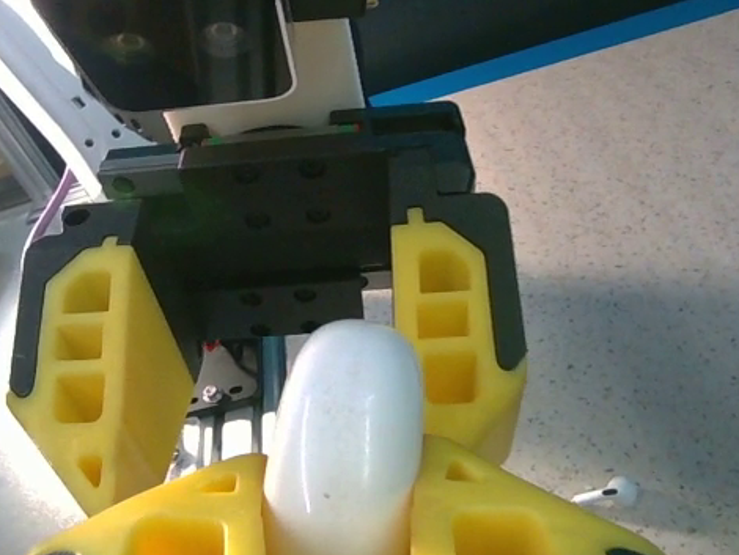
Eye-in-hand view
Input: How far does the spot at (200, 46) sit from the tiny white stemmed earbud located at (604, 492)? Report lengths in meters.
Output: roughly 0.32 m
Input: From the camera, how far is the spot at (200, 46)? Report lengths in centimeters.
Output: roughly 11 cm
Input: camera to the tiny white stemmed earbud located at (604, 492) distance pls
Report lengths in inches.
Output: roughly 13 in
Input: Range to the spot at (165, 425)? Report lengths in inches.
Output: roughly 6 in
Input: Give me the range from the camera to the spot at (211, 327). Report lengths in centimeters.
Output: roughly 18 cm
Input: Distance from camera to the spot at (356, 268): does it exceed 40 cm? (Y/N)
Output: N
